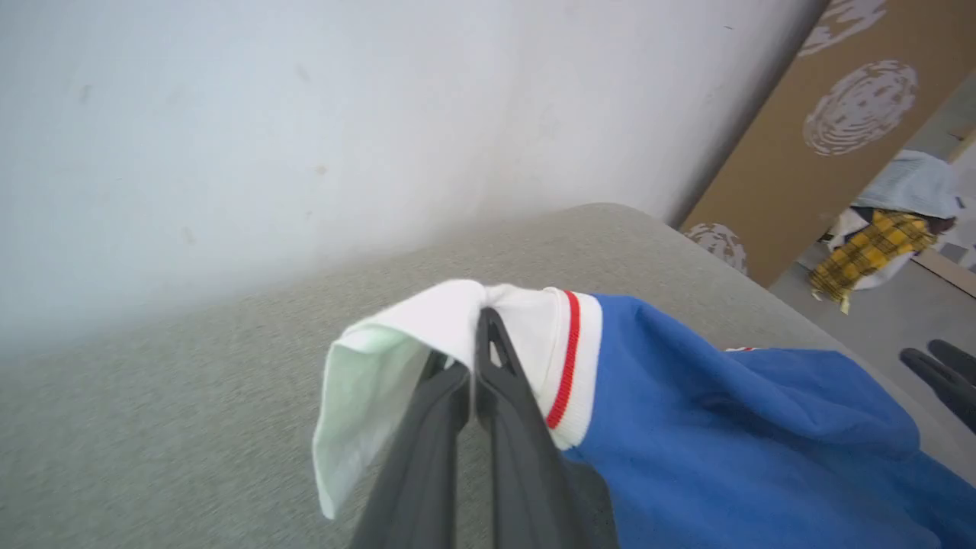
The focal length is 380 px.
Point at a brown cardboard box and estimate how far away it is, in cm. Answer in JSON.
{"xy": [882, 62], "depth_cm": 58.7}
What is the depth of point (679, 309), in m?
0.362
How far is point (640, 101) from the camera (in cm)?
57.7
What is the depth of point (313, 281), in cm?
30.0
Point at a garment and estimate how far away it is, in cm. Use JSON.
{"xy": [896, 235], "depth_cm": 97.9}
